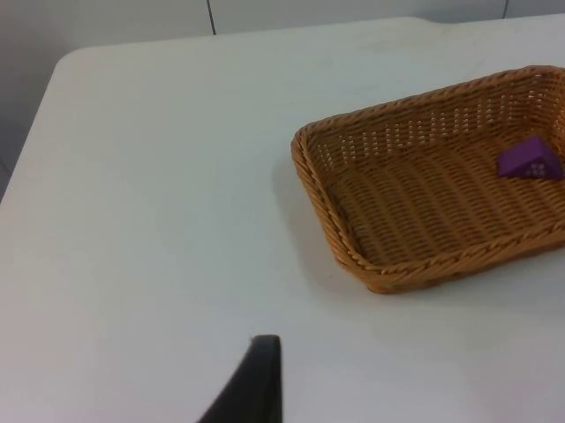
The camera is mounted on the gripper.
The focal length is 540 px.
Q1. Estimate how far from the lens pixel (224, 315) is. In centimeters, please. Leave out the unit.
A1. 47.0

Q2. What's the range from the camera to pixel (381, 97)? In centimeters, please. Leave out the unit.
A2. 66.1

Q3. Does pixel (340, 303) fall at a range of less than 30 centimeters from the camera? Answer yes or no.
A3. No

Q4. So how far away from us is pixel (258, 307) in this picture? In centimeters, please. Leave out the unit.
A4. 47.3

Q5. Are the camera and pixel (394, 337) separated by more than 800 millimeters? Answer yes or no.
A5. No

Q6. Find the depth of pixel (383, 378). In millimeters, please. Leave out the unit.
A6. 421

